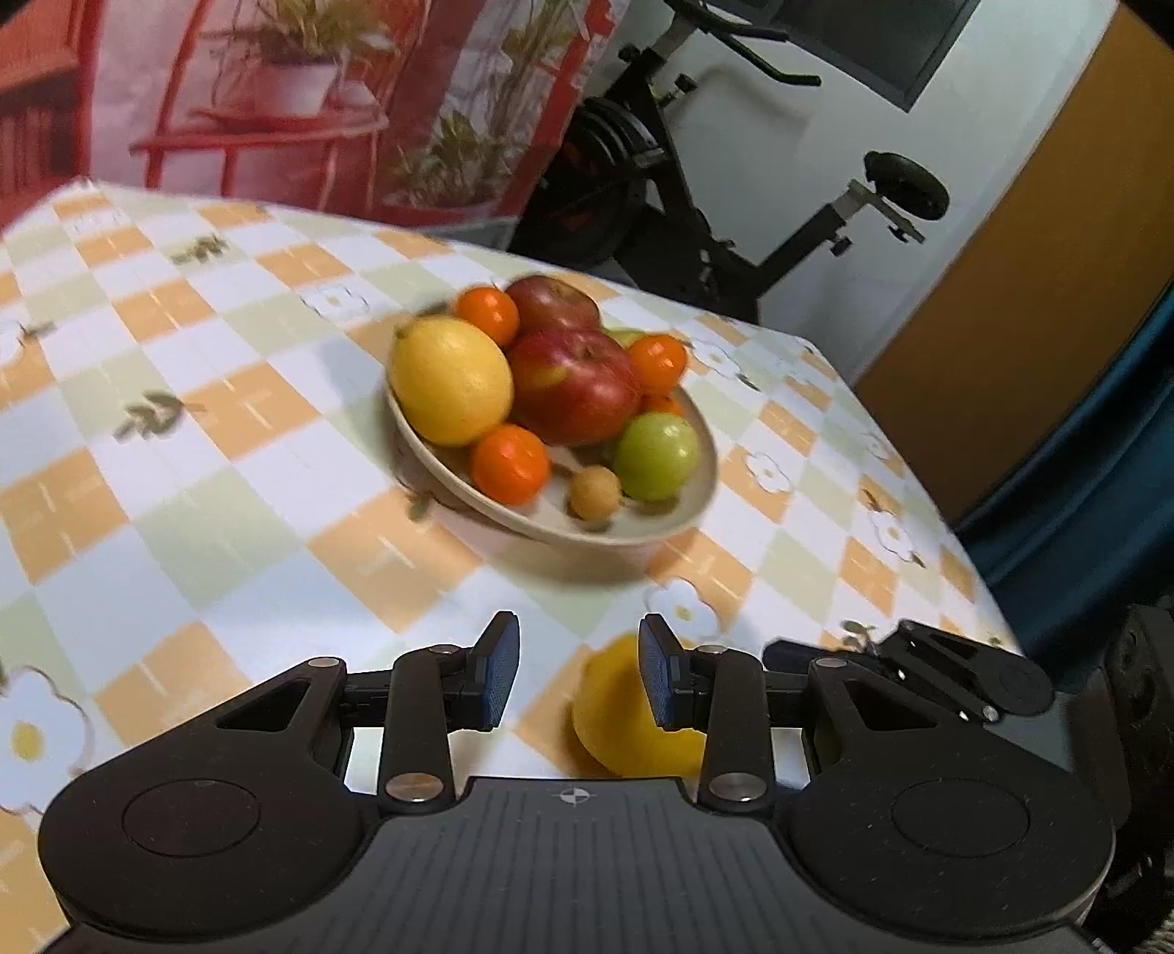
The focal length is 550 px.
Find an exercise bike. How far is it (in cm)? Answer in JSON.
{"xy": [588, 213], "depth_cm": 125.4}
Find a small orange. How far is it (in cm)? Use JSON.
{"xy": [511, 465], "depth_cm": 24.1}
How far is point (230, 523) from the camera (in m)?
0.19
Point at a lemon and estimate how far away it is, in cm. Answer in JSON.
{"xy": [450, 379], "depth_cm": 22.9}
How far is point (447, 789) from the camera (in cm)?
6.3
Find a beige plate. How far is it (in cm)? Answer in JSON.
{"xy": [690, 505], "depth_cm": 29.1}
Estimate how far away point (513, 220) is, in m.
1.24
